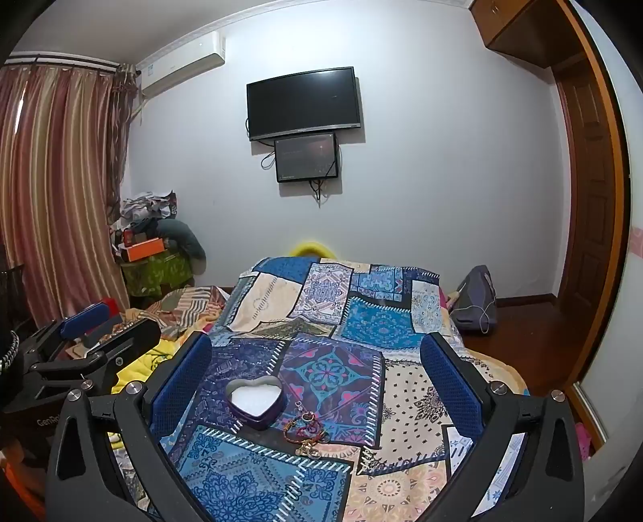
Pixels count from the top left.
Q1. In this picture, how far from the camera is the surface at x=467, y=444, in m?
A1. 0.207

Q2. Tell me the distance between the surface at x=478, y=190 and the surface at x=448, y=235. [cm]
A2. 38.1

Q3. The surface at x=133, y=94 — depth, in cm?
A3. 145.9

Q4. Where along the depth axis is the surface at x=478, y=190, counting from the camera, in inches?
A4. 52.3

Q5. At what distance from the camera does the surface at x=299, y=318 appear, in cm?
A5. 71.0

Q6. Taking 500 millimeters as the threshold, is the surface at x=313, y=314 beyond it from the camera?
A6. Yes.

